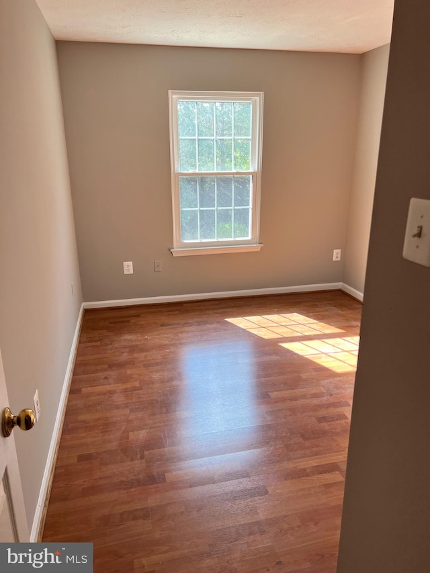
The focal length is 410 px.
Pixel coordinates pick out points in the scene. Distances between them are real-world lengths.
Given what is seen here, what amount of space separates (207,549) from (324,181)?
12.0ft

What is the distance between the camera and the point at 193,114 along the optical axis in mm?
3865

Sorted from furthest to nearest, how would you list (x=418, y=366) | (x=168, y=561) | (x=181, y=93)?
(x=181, y=93) → (x=168, y=561) → (x=418, y=366)

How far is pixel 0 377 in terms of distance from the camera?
0.91 meters

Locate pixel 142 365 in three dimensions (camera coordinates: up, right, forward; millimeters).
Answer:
(-594, -551, 3068)

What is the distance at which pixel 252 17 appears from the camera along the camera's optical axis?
2867mm

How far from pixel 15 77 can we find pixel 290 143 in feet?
9.34

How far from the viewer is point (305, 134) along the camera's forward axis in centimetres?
413

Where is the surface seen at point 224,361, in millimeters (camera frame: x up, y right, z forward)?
(-575, 69, 3104)

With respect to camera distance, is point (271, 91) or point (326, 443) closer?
point (326, 443)

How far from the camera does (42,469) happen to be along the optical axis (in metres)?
1.87

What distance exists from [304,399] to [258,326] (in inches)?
46.9

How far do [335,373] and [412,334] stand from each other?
2.24 metres

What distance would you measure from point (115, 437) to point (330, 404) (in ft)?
4.33

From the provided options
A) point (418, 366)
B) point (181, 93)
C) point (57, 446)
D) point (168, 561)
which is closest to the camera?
point (418, 366)

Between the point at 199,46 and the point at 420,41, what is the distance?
134 inches

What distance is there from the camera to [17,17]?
2.00 metres

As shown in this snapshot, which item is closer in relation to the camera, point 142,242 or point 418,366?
point 418,366

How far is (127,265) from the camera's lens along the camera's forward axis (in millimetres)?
4113

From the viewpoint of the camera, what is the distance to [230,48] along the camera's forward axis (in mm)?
3736

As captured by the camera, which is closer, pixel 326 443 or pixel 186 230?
pixel 326 443

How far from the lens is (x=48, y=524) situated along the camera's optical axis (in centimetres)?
173

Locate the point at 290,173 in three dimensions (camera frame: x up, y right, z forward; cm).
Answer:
(117, 78, 421)
